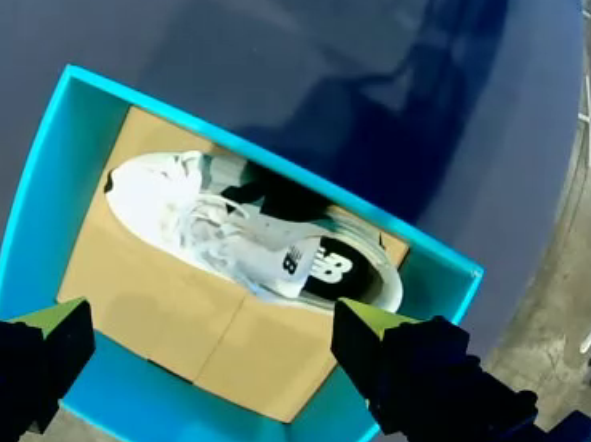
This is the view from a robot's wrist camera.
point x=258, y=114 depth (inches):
13.7
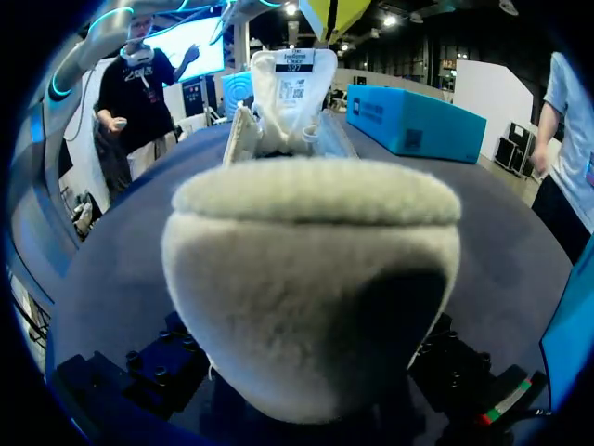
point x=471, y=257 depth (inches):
6.0
